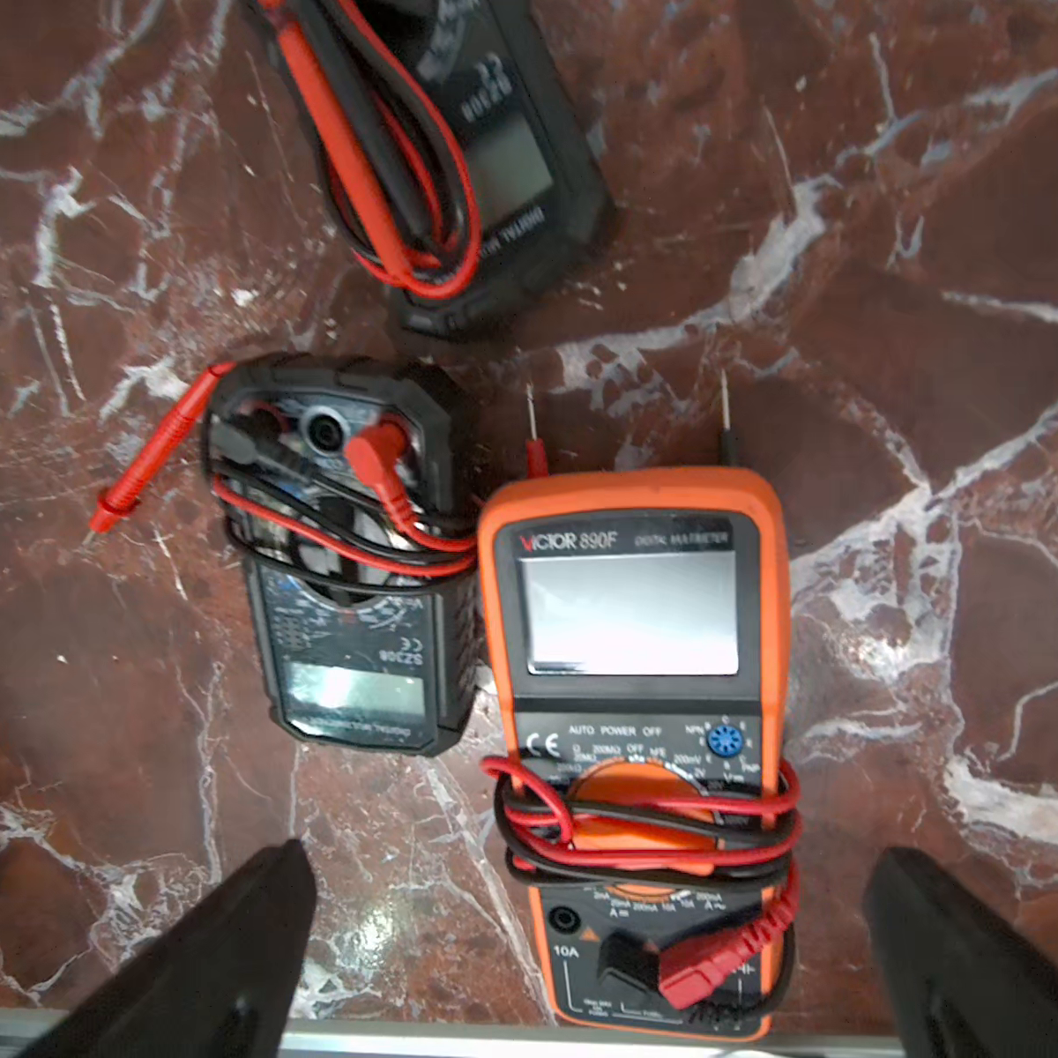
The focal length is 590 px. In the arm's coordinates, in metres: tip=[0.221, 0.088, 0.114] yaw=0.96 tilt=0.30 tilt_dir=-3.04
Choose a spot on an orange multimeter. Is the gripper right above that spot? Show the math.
Orange multimeter: at (629, 641)
Spot straight below the gripper: (638, 672)
Offset right in the image ≈ -0.003 m
Offset up in the image ≈ 0.008 m
Image right, in the arm's axes = (cos(yaw), sin(yaw)) = (cos(0.96), sin(0.96)) = (0.574, 0.819)
Image up, in the arm's axes = (-sin(yaw), cos(yaw)) = (-0.819, 0.574)
Move = offset right × image right + offset up × image up = -0.003 × (0.574, 0.819) + 0.008 × (-0.819, 0.574) = (-0.008, 0.002) m
Goal = tip + move = (0.221, 0.088) + (-0.008, 0.002) = (0.213, 0.090) m
Distance to move = √((-0.008)² + 0.002²) = 0.008 m
Lined up (within 0.02 m)? 0.008 < 0.02, so yes
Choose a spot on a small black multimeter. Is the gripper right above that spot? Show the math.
Small black multimeter: at (353, 585)
Spot straight below the gripper: (638, 672)
Offset right in the image ≈ -0.081 m
Offset up in the image ≈ 0.018 m
Image right, in the arm's axes = (cos(yaw), sin(yaw)) = (cos(0.96), sin(0.96)) = (0.574, 0.819)
Image up, in the arm's axes = (-sin(yaw), cos(yaw)) = (-0.819, 0.574)
Move = offset right × image right + offset up × image up = -0.081 × (0.574, 0.819) + 0.018 × (-0.819, 0.574) = (-0.061, -0.056) m
Goal = tip + move = (0.221, 0.088) + (-0.061, -0.056) = (0.160, 0.032) m
Distance to move = √((-0.061)² + (-0.056)²) = 0.083 m
Lined up (within 0.02 m)? 0.083 ≥ 0.02, so no
